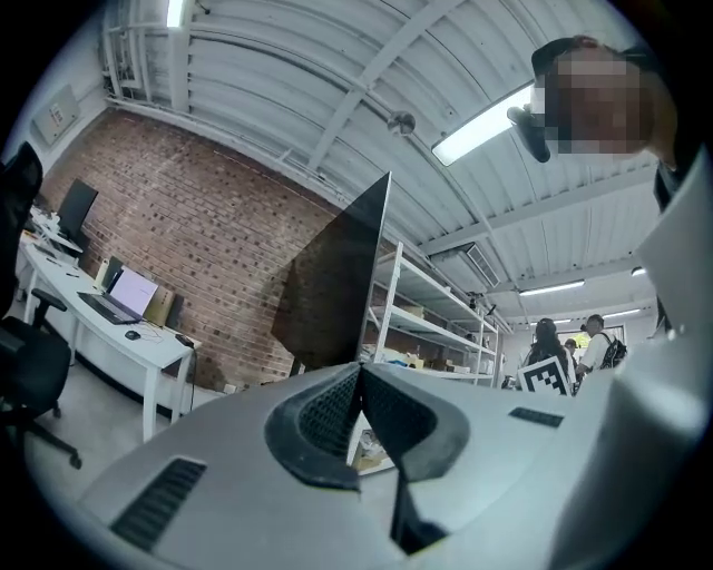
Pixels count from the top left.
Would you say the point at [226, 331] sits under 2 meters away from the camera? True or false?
True
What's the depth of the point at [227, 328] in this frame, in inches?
45 inches
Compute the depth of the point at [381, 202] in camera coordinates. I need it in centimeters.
52 centimeters
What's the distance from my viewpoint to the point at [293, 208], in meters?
1.59 meters
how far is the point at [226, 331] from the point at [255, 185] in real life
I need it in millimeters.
1401 millimeters
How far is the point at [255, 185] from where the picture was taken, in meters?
1.40 meters
